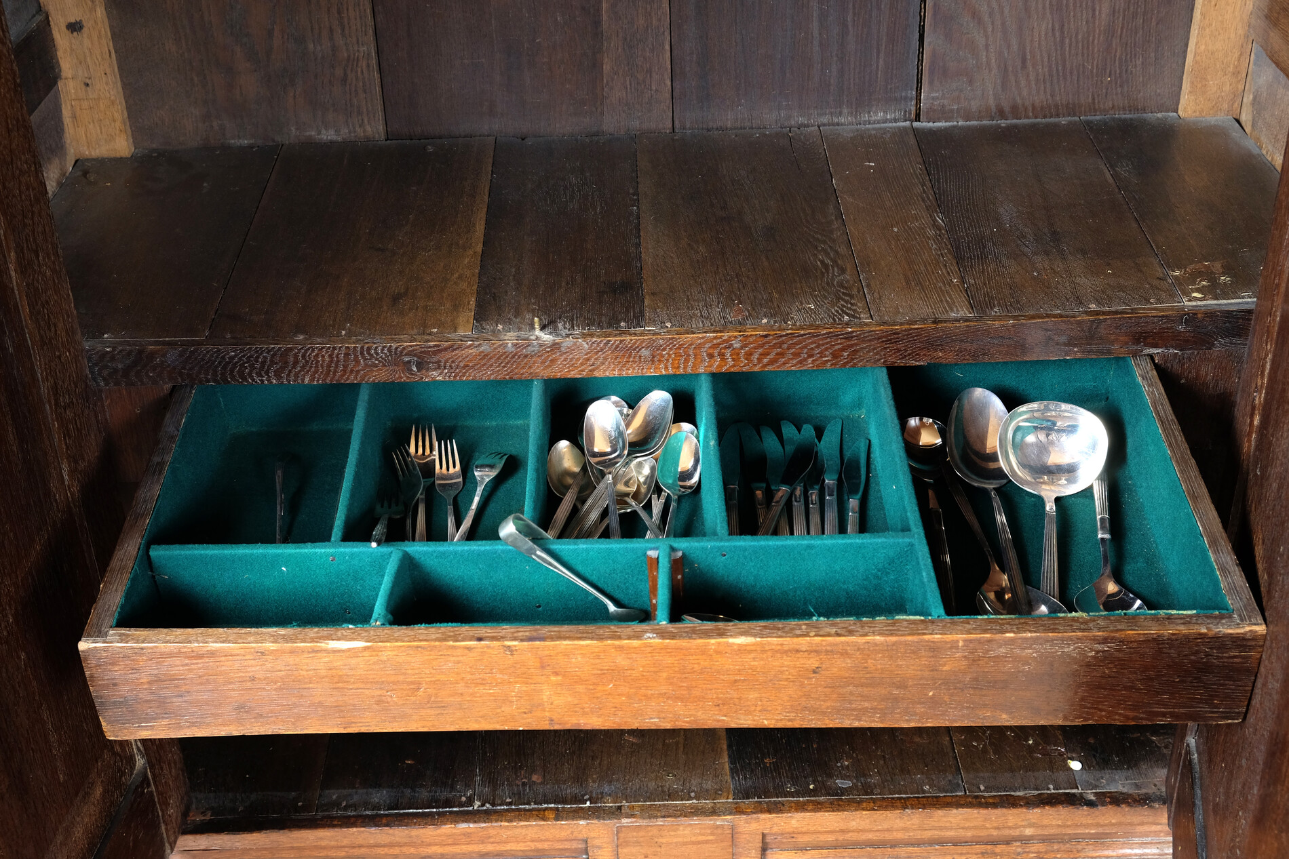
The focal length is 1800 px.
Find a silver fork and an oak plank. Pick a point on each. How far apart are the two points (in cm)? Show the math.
Silver fork: at (425, 468), depth ≈ 152.4 cm
Oak plank: at (362, 243), depth ≈ 152.9 cm
Gap in the image plane ≈ 19.8 cm
Depth gap = 152.9 − 152.4 = 0.5 cm
Distance = √(gap in the image plane² + depth gap²) = √(19.8² + 0.5²) = 19.8 cm
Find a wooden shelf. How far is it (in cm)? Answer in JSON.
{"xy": [667, 250], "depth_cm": 150.4}
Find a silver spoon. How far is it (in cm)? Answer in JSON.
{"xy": [990, 475], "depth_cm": 147.2}
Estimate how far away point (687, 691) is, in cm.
128.0
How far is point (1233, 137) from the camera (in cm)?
163.5
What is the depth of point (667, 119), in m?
1.70
